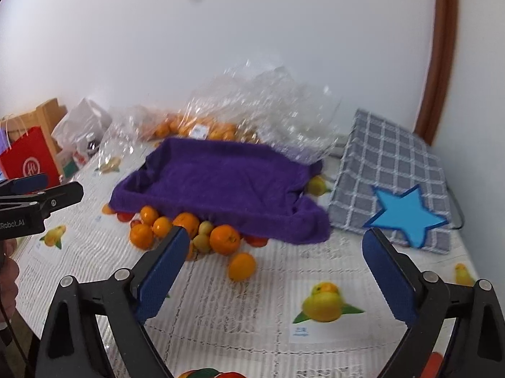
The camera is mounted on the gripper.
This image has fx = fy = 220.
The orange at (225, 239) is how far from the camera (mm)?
Approximately 279 millimeters.
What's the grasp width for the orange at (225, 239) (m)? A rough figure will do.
Around 0.04 meters, I'd say.
